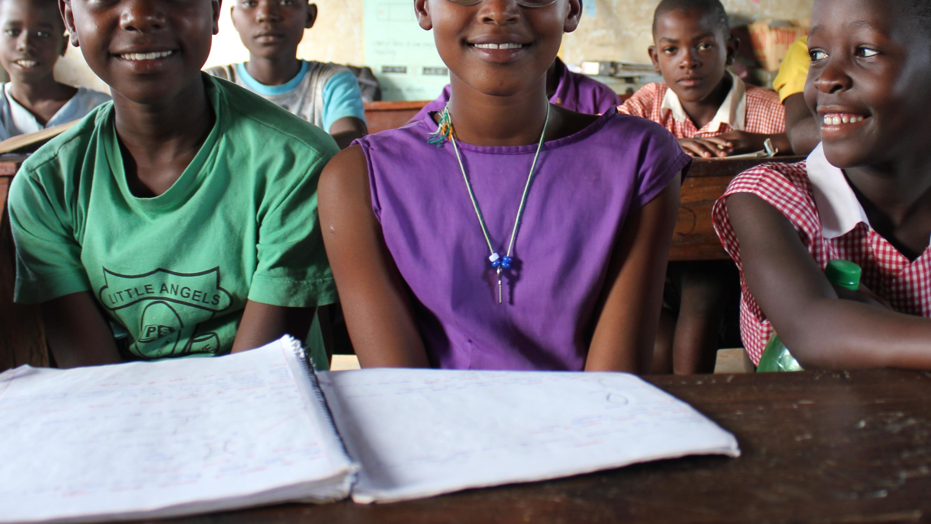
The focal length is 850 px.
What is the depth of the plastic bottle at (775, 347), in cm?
96.0
